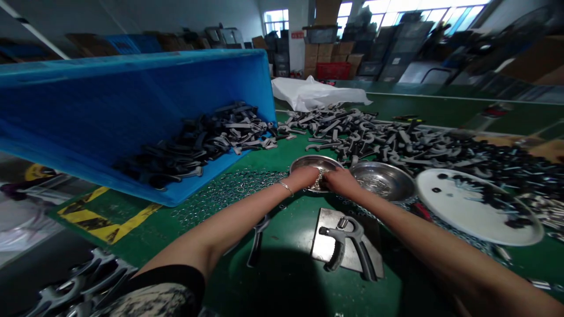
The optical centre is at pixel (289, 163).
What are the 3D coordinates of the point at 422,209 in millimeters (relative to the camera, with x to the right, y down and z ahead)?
(355, 164, 367)

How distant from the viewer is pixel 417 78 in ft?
18.93

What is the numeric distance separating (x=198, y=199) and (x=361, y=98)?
3.628 feet

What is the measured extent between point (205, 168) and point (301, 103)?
0.68m

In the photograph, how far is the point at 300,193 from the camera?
0.44 meters

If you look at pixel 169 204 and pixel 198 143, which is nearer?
pixel 169 204

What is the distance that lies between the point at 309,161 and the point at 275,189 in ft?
0.67

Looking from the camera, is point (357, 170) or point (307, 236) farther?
point (357, 170)

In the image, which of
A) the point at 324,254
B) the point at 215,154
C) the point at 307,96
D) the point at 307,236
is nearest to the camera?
the point at 324,254

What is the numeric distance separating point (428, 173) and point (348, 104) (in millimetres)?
849

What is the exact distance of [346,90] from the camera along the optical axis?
86.8 cm

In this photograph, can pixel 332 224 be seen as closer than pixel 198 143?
Yes

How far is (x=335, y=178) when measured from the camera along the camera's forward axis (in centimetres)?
37.7

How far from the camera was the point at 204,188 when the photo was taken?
46.8cm

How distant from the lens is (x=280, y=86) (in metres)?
0.91

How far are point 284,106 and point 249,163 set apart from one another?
88.8cm

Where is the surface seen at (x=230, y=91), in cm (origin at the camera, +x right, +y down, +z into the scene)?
(-25.1, -40.5, 57.4)

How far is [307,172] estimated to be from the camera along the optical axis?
36.9cm

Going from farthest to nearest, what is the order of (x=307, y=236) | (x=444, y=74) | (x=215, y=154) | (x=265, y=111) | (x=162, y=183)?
(x=444, y=74), (x=265, y=111), (x=215, y=154), (x=162, y=183), (x=307, y=236)

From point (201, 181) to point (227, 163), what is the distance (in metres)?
0.12

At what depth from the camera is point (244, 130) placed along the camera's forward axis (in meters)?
0.61

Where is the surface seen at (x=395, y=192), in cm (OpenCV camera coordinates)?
(31.0, 11.3, 40.6)

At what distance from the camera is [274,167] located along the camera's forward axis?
54.8 cm
